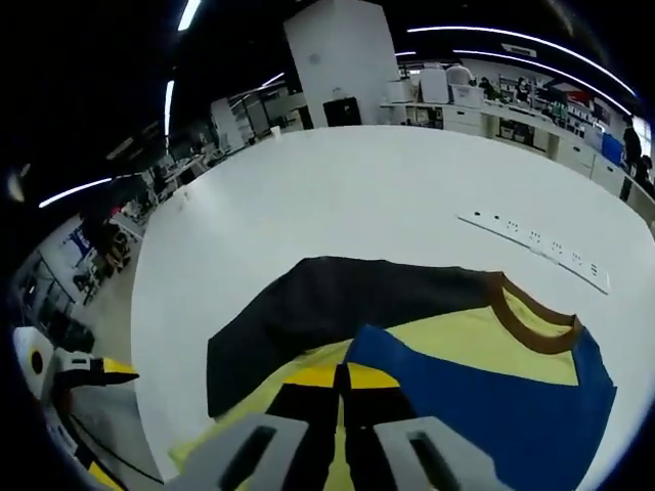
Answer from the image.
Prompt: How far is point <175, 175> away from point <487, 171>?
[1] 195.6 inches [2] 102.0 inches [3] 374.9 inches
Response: [1] 195.6 inches

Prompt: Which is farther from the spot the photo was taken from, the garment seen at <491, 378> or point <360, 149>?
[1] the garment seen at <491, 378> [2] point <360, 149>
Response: [2] point <360, 149>

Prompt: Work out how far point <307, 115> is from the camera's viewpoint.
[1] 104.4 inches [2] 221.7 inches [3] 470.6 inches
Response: [1] 104.4 inches

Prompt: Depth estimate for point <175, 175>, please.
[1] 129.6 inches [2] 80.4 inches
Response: [1] 129.6 inches

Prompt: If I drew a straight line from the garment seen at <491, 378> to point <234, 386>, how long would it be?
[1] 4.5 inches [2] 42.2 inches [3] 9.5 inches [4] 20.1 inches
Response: [3] 9.5 inches

